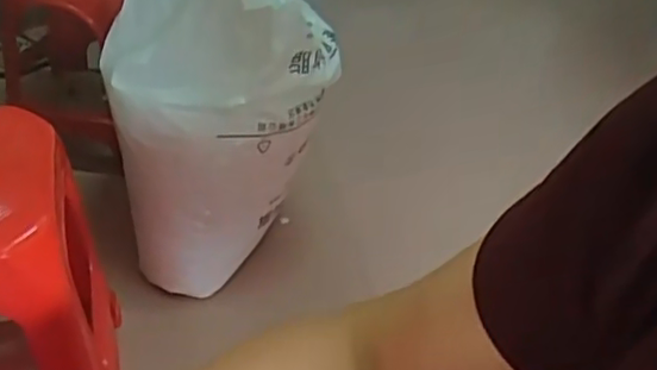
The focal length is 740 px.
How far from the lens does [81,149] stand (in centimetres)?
153.6

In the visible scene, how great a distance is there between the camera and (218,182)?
3.883ft

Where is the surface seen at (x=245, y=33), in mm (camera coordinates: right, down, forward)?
(-123, -214, 1036)

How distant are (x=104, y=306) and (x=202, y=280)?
0.230m

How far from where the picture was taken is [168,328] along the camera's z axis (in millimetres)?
1298

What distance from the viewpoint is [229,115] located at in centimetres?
110.4

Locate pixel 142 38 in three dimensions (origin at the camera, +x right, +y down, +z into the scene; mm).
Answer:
(-319, -247, 1208)

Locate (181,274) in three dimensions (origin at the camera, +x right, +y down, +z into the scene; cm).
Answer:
(-26.4, 15.7, 126.8)

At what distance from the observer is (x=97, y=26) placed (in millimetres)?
1402

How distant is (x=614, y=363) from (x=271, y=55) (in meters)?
0.861

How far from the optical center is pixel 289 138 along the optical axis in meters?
1.206

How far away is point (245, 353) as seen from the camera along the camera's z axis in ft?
1.306

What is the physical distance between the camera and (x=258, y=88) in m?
1.084

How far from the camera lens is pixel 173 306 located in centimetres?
130.3
